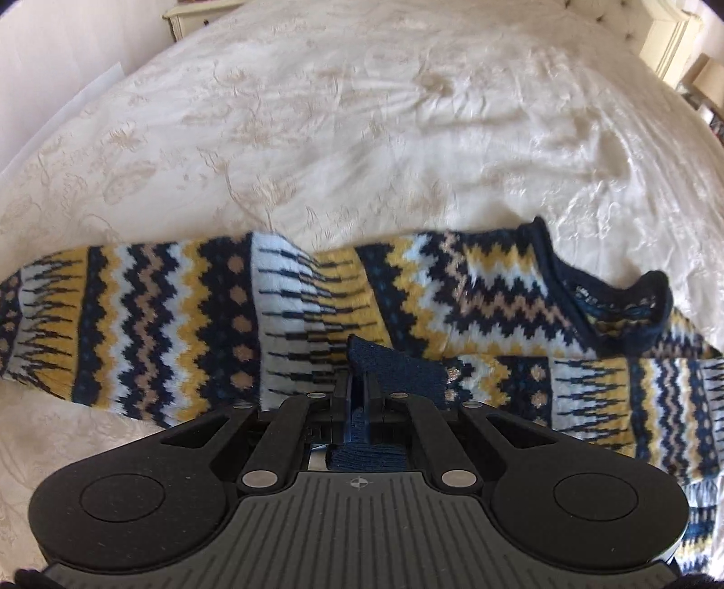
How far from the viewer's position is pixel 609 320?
9.13 inches

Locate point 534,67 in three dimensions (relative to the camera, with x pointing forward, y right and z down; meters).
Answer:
(0.471, 0.343, -0.456)

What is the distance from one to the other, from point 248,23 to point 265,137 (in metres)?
0.417

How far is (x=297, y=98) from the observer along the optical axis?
322 millimetres

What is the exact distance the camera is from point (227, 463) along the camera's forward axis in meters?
0.070

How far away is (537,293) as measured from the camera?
226 millimetres

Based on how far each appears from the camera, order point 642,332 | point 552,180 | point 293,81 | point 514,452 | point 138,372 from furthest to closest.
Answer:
1. point 293,81
2. point 552,180
3. point 642,332
4. point 138,372
5. point 514,452

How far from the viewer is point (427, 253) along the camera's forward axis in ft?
0.770

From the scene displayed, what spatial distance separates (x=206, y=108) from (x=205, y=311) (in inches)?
10.27

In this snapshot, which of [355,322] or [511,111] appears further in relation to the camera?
[511,111]

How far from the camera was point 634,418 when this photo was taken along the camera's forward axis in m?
0.183

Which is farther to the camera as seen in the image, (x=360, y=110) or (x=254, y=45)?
(x=254, y=45)

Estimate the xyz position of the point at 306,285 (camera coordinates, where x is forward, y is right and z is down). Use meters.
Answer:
(0.200, -0.031, -0.010)

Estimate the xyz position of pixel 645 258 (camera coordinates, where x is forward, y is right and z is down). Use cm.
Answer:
(26.0, 30.6, -4.6)

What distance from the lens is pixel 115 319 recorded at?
18.4 cm

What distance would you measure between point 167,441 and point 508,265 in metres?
0.239

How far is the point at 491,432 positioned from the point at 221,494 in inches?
2.55

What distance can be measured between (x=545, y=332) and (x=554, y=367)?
0.026 m

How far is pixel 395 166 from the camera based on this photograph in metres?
0.275

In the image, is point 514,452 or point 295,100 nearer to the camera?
point 514,452

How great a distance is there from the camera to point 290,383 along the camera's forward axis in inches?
7.23

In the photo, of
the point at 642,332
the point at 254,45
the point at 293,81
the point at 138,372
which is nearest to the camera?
the point at 138,372
